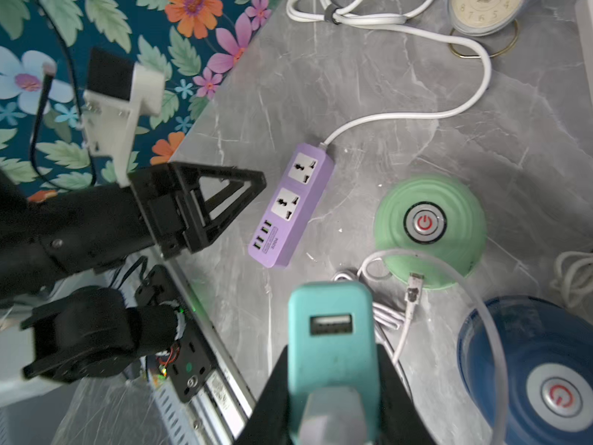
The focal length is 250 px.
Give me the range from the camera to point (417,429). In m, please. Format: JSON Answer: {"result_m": 0.058}
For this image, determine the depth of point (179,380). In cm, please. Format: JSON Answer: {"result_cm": 38.0}
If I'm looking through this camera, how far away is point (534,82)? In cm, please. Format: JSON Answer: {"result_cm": 23.8}
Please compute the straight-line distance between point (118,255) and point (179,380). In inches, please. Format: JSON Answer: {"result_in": 9.7}
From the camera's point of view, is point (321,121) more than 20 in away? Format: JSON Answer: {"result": false}
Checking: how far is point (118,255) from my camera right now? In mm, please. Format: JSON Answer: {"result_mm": 216}
